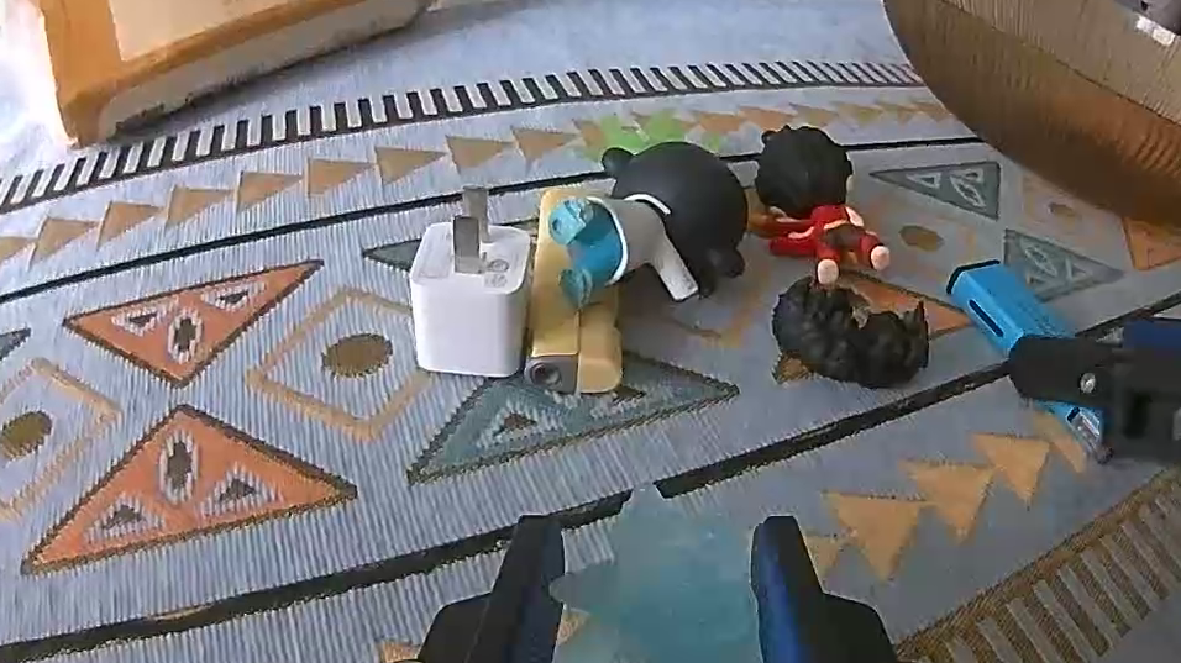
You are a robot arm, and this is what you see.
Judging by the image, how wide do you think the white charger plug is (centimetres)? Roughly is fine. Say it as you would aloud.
three centimetres
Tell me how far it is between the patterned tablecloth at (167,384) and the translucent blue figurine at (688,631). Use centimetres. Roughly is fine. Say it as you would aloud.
fourteen centimetres
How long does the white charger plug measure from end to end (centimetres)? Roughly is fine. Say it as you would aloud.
five centimetres
